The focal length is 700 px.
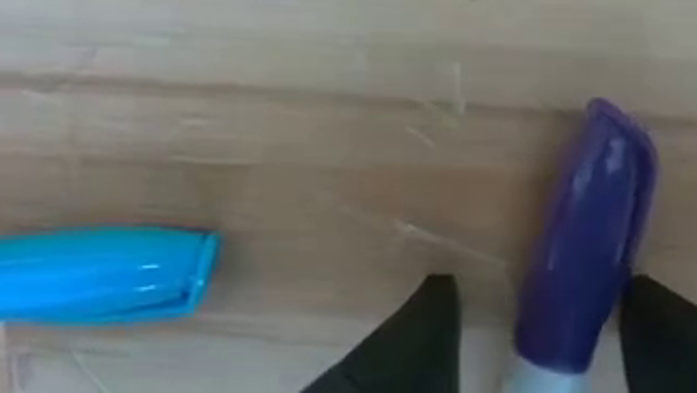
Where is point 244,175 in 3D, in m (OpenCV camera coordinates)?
(-0.015, -0.003, 0.108)

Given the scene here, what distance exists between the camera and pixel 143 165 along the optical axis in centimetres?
11.0

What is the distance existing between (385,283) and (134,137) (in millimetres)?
43

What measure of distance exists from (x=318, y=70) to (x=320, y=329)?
4.0cm

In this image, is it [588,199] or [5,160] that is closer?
[588,199]

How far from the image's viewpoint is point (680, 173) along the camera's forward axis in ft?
0.315

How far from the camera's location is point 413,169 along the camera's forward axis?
0.103 metres

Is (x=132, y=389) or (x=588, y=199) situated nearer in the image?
(x=588, y=199)

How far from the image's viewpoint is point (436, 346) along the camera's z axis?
0.082 meters

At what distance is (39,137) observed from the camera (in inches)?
4.40

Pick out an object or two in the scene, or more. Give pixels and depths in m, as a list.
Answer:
- purple cap (590,229): 0.094 m
- light blue cap (72,275): 0.106 m

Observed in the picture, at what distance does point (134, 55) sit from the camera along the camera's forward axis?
0.346ft

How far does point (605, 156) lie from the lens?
0.092m

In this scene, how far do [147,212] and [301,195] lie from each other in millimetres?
24

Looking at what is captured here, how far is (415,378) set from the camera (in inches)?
2.84

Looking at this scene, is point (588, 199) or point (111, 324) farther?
point (111, 324)

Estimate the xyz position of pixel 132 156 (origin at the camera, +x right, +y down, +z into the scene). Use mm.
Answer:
(-31, -6, 110)

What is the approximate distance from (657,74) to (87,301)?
0.087m
